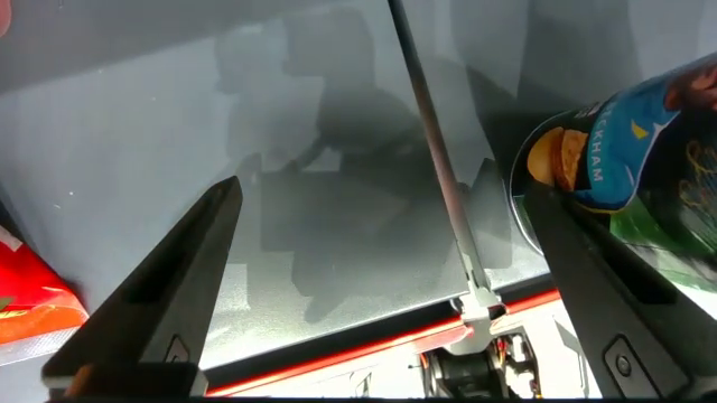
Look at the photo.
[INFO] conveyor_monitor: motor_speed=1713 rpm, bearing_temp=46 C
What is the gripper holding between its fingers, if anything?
The gripper isn't holding anything between its fingers.
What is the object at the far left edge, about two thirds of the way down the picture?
A shiny red and orange package
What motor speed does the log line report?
1713 rpm
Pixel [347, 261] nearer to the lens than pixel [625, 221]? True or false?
false
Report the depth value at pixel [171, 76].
approx. 15.4cm
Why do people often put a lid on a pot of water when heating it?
A lid keeps the heat in so the water boils sooner.
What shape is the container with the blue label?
A cylinder
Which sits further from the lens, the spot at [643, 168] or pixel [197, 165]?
pixel [197, 165]
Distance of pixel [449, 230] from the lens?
approx. 15.4cm
